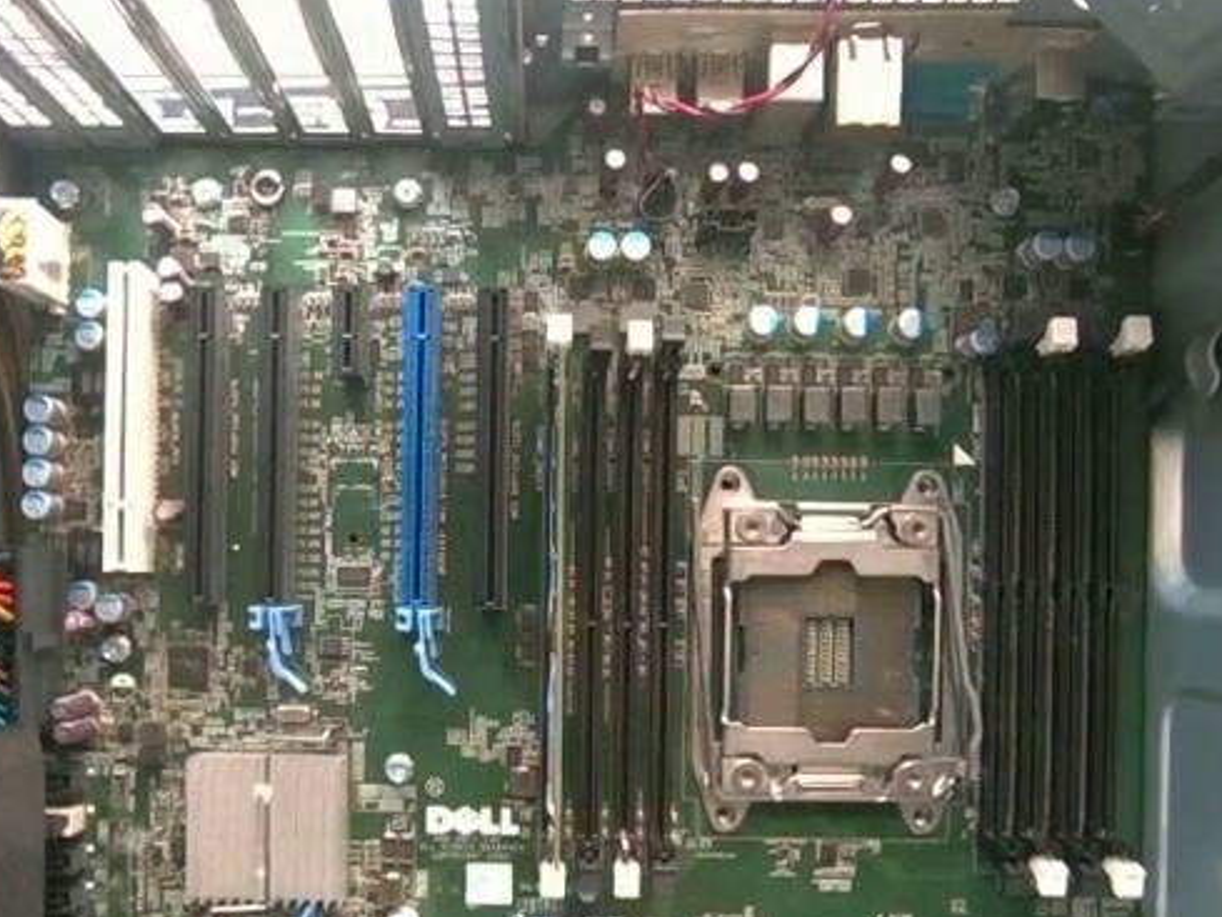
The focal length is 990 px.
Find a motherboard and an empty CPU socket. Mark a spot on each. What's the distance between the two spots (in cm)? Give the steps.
Motherboard: pixel (348, 510), depth ≈ 28.5 cm
Empty CPU socket: pixel (823, 635), depth ≈ 28.0 cm
Gap across the image ≈ 14.0 cm
Depth gap = 28.5 - 28.0 = 0.5 cm
Straight-line distance = √(gap across the image² + depth gap²) = √(14.0² + 0.5²) = 14.0 cm
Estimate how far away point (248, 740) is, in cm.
28.5
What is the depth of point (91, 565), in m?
0.28
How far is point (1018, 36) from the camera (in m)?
0.26
